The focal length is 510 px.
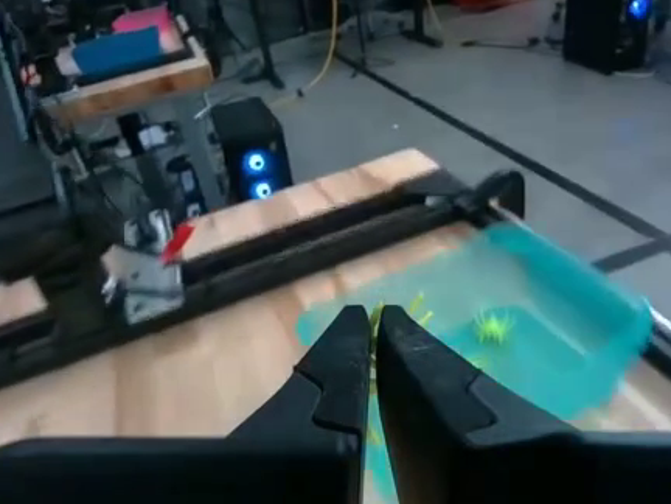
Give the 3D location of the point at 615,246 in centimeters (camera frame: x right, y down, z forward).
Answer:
(96.5, -1.9, 172.7)

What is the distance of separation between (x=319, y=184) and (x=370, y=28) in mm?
4595

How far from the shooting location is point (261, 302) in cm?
45.7

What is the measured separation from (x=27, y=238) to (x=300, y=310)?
21.5 cm

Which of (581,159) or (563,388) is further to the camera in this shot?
(581,159)

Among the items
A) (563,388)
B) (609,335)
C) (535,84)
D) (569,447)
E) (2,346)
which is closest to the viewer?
(569,447)

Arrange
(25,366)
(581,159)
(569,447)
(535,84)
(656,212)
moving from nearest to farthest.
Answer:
(569,447), (25,366), (656,212), (581,159), (535,84)

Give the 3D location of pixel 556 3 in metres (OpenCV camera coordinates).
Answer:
(1.857, -2.079, 4.184)

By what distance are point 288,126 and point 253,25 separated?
5.010 ft

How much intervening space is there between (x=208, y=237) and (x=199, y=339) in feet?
0.551

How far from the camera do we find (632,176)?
2068 millimetres

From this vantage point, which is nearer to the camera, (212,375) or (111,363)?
(212,375)

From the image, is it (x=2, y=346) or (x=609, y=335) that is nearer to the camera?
(x=609, y=335)

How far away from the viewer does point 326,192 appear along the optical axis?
603mm

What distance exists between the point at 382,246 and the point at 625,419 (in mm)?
249

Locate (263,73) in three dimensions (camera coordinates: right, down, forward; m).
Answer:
(-0.613, -1.508, 4.250)

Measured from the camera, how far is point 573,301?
0.342 meters

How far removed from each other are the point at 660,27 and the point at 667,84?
2.145 ft

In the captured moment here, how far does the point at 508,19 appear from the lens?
14.152ft

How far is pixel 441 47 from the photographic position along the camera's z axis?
4.190 m

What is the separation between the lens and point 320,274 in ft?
1.554

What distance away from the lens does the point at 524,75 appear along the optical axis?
330.9 cm

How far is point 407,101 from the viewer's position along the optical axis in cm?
326.7
